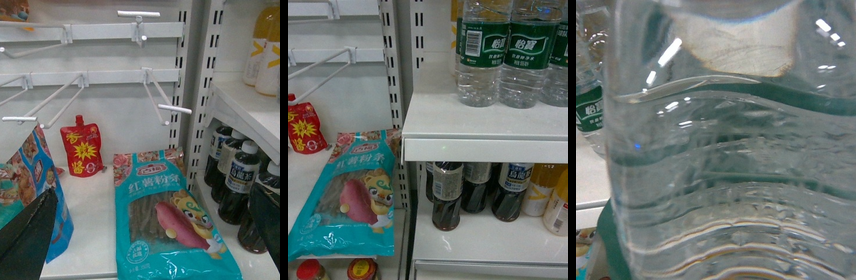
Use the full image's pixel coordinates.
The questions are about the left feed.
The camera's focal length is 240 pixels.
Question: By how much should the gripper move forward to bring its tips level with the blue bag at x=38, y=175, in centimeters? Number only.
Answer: 24.0

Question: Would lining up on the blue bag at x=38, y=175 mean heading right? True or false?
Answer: false

